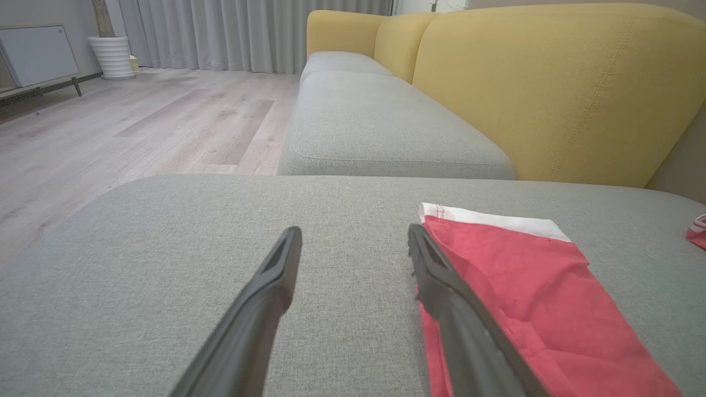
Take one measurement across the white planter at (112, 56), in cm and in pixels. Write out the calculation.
Real size ~ 28.4 cm
Endpoints: (98, 59), (130, 53)
Apparent size = sqrt((130 - 98)**2 + (59 - 53)**2) = 33 px
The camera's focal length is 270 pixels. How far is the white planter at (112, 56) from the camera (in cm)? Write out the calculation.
Distance = focal length * real size / apparent size = 270 * 28.4 / 33 = 232.4 cm
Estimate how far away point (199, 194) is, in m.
0.350
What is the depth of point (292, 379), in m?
0.171
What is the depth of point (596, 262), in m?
0.274
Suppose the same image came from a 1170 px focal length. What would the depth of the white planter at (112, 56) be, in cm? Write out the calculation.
Distance = focal length * real size / apparent size = 1170 * 28.4 / 33 = 1006.9 cm
